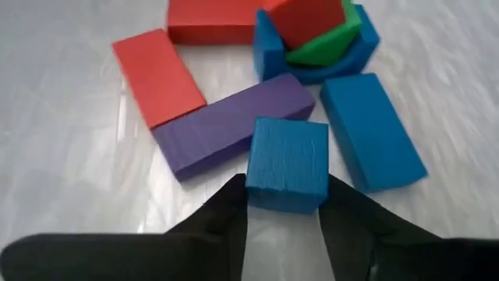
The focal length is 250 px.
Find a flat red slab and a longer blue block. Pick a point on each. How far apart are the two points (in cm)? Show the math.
Flat red slab: at (157, 76), depth: about 12.5 cm
Longer blue block: at (371, 129), depth: about 11.9 cm
Offset in the image plane: about 10.7 cm
Depth offset = 12.5 - 11.9 = 0.6 cm
Straight-line distance = sqrt(offset in the image plane^2 + depth offset^2) = sqrt(10.7^2 + 0.6^2) = 10.7 cm
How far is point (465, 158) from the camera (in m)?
0.132
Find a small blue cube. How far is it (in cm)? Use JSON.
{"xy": [288, 163], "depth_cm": 8.8}
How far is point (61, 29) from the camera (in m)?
0.159
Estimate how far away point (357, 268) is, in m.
0.067
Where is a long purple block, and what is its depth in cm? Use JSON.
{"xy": [233, 124], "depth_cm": 11.5}
